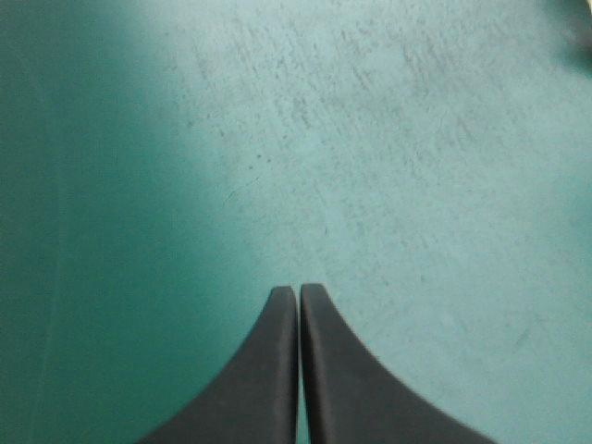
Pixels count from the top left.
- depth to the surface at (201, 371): 31.3 centimeters.
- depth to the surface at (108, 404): 30.7 centimeters.
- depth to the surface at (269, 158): 39.8 centimeters.
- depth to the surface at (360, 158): 38.9 centimeters.
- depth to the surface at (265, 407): 6.7 centimeters.
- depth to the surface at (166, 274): 35.1 centimeters.
